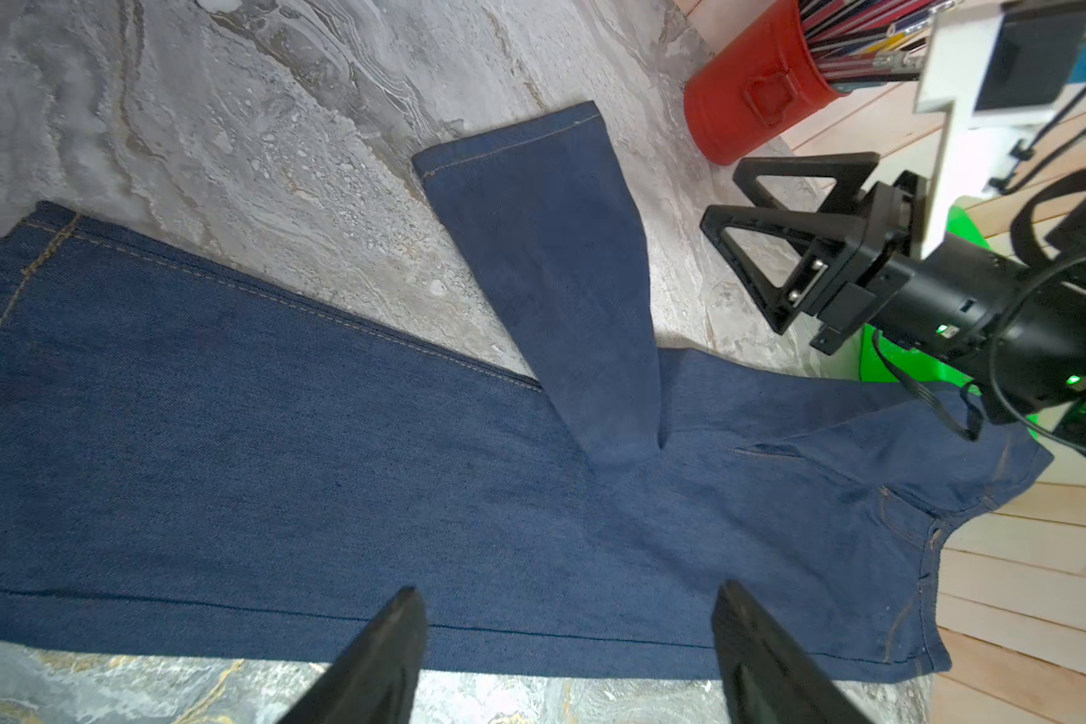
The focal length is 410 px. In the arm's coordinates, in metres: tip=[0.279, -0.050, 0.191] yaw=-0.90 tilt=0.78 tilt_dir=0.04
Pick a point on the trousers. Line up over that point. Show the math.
Trousers: pixel (263, 463)
Spot straight below the gripper: (412, 500)
Error right in the picture ≈ -0.074 m
Error up in the picture ≈ 0.024 m
Picture right, in the arm's axes = (cos(yaw), sin(yaw)) = (cos(-0.90), sin(-0.90)) = (0.622, -0.783)
Picture up, in the arm's axes = (-sin(yaw), cos(yaw)) = (0.783, 0.622)
Move = error right × picture right + error up × picture up = -0.074 × (0.622, -0.783) + 0.024 × (0.783, 0.622) = (-0.027, 0.073) m
Target = tip + move = (0.279, -0.050) + (-0.027, 0.073) = (0.252, 0.023) m
Distance to move = √((-0.027)² + 0.073²) = 0.078 m
Lined up already (within 0.02 m)? 0.078 ≥ 0.02, so no
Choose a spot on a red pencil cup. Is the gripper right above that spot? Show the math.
Red pencil cup: pixel (759, 87)
Spot straight below the gripper: (412, 500)
Error right in the picture ≈ 0.251 m
Error up in the picture ≈ 0.309 m
Picture right, in the arm's axes = (cos(yaw), sin(yaw)) = (cos(-0.90), sin(-0.90)) = (0.622, -0.783)
Picture up, in the arm's axes = (-sin(yaw), cos(yaw)) = (0.783, 0.622)
Move = error right × picture right + error up × picture up = 0.251 × (0.622, -0.783) + 0.309 × (0.783, 0.622) = (0.398, -0.004) m
Target = tip + move = (0.279, -0.050) + (0.398, -0.004) = (0.677, -0.054) m
Distance to move = √(0.398² + (-0.004)²) = 0.398 m
Lined up (within 0.02 m)? 0.398 ≥ 0.02, so no
